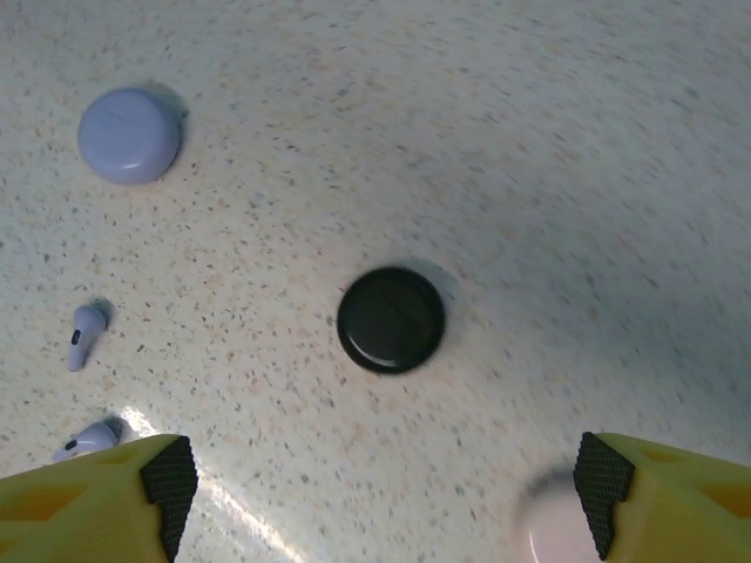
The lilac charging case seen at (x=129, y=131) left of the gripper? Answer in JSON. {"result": true}
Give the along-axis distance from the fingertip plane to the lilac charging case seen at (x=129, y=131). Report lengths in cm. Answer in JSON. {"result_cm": 16.7}
